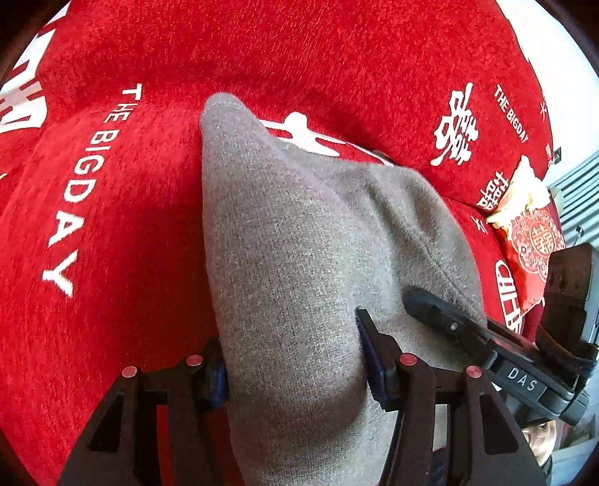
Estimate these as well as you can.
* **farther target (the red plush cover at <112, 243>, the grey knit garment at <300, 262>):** The red plush cover
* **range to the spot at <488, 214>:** 61cm
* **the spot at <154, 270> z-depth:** 13cm
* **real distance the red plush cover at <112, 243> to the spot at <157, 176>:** 7cm
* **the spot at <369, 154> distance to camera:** 38cm
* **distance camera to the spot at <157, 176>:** 16cm
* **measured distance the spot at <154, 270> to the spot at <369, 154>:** 39cm
